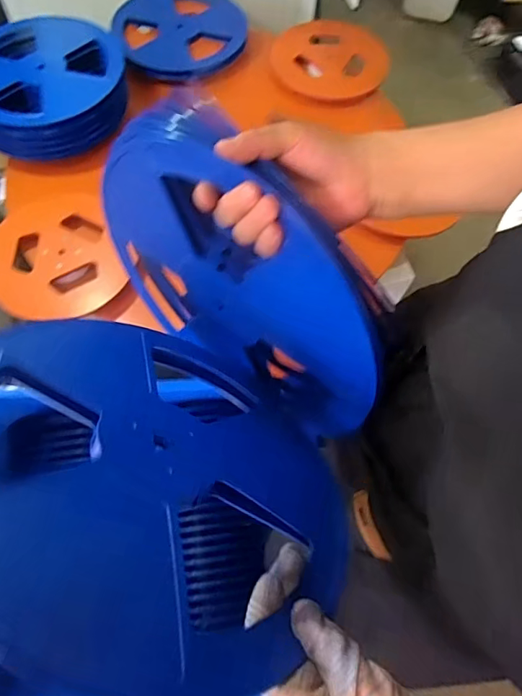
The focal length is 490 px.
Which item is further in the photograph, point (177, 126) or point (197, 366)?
point (197, 366)

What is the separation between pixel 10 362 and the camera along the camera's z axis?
0.368 m

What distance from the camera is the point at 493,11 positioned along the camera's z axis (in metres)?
2.059

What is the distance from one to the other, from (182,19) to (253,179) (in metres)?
1.057

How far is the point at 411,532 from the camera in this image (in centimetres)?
39.3

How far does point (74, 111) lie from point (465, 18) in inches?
79.21

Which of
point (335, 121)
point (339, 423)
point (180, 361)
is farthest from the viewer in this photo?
point (335, 121)

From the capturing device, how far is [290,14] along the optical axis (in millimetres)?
1480

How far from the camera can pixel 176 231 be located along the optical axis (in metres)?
0.418

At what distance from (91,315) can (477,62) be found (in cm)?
195.8

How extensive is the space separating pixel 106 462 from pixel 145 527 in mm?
51

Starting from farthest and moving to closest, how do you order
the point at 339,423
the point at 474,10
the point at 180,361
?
the point at 474,10, the point at 180,361, the point at 339,423

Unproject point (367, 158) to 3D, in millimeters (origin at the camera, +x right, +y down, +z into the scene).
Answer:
(74, -134, 338)

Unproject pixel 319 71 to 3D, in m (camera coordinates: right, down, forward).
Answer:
(0.138, -0.653, 1.110)

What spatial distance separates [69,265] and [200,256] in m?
0.520

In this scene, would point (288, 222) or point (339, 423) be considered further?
point (339, 423)

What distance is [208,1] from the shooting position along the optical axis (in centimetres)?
116.7

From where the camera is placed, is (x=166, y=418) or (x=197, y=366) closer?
(x=166, y=418)

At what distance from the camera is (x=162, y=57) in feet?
3.470

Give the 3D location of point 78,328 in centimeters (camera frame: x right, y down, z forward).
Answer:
(-17.2, -1.9, 44.8)

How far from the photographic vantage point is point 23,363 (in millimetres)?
373

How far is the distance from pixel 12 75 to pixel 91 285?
0.471 m

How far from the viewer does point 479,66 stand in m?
1.944
